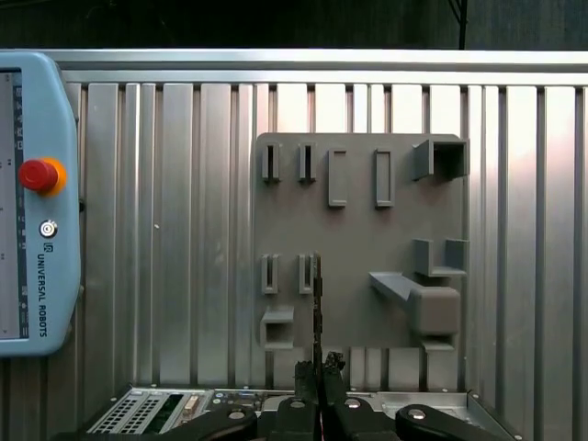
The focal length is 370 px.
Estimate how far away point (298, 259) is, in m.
0.367
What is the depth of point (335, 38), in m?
1.193
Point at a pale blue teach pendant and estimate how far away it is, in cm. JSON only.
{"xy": [37, 277], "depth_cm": 34.3}
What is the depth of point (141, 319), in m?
0.376
